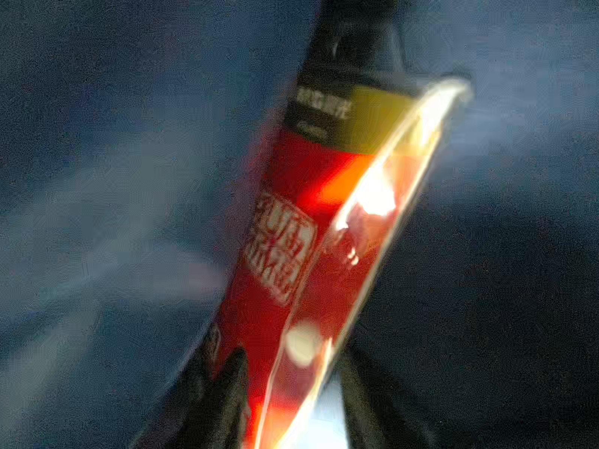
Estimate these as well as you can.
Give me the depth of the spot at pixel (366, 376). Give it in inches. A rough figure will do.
About 3 inches.
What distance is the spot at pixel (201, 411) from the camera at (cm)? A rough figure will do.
7 centimetres or so.
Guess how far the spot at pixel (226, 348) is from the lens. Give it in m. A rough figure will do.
0.11 metres.
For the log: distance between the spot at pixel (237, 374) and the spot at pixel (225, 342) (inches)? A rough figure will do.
~1 inch
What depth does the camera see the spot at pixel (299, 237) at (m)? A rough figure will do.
That's 0.09 metres.
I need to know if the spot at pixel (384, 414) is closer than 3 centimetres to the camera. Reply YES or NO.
NO
